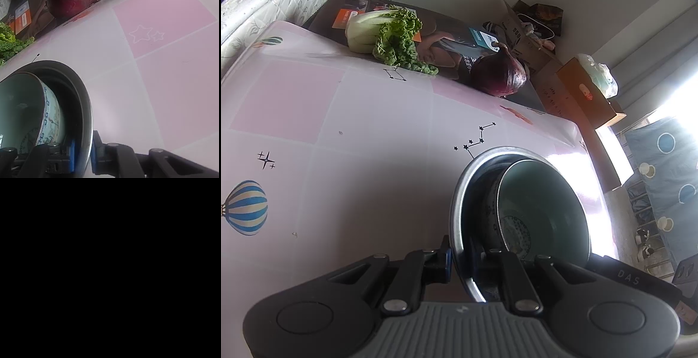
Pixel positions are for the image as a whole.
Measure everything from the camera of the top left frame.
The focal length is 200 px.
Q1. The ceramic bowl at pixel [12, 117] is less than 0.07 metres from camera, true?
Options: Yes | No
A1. No

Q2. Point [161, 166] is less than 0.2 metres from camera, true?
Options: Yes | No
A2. Yes

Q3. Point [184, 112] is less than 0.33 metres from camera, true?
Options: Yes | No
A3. Yes

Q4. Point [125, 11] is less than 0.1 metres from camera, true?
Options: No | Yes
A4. No

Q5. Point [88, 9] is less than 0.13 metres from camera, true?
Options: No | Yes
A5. No

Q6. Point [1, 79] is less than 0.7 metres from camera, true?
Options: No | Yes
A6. Yes

